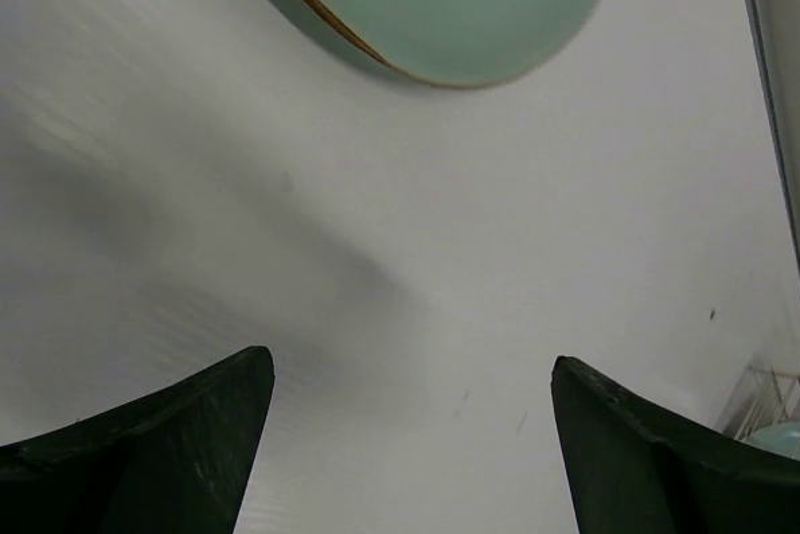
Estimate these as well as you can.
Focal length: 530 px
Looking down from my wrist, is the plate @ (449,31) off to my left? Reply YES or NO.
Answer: NO
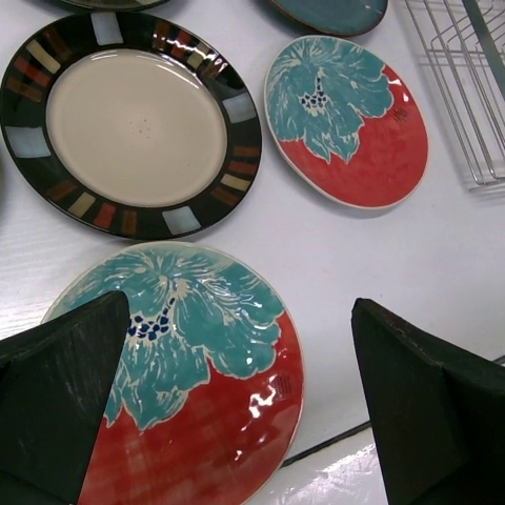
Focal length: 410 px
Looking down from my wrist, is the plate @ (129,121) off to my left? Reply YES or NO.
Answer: YES
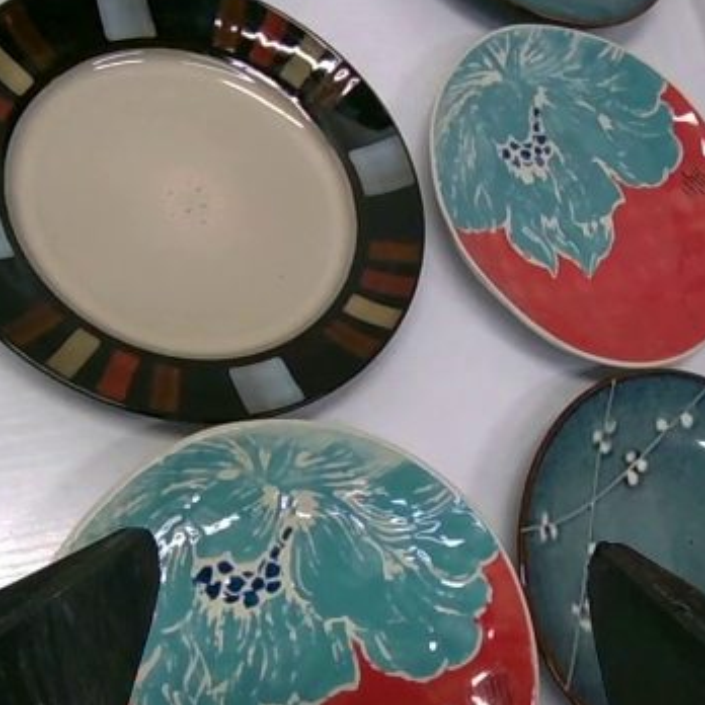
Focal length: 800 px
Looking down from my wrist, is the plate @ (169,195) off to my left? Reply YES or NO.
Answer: YES
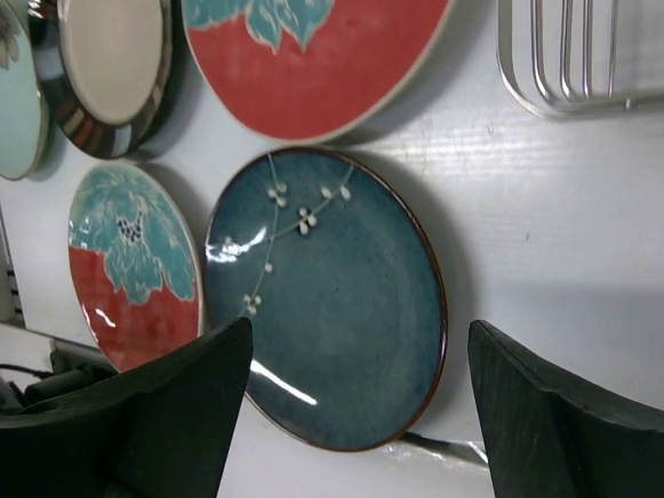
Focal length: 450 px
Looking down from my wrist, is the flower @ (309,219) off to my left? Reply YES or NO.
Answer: YES
